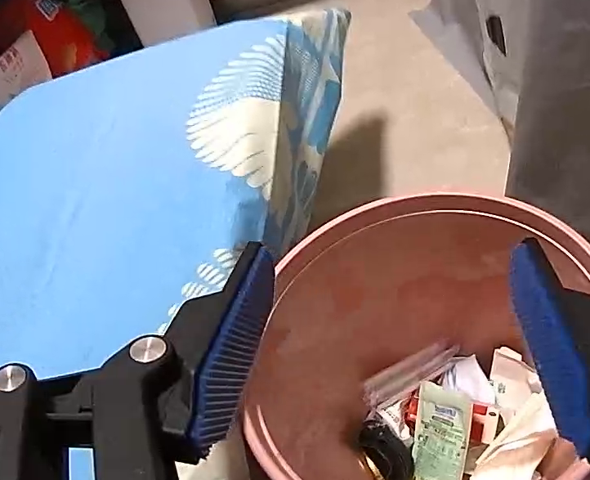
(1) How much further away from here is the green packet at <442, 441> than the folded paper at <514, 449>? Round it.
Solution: 6 cm
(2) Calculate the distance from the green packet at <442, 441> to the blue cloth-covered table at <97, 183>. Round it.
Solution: 39 cm
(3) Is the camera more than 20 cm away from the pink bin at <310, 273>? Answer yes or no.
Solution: Yes
